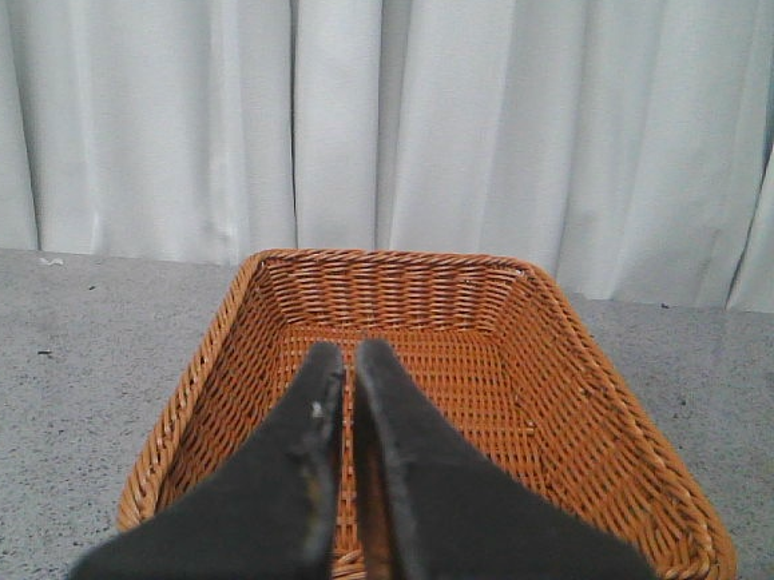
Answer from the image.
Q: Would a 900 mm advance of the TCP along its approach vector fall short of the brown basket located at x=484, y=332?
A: nope
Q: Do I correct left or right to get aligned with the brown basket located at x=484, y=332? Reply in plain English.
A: Right, judging by the image.
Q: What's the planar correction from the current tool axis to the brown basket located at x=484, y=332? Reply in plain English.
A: Go 118 mm right and 194 mm down.
